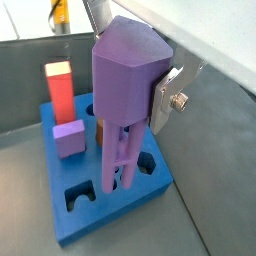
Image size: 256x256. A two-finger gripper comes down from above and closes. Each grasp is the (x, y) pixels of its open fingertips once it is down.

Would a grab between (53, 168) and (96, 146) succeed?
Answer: No

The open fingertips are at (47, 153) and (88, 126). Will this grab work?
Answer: Yes

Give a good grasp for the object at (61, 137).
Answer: [[47, 146], [91, 134]]

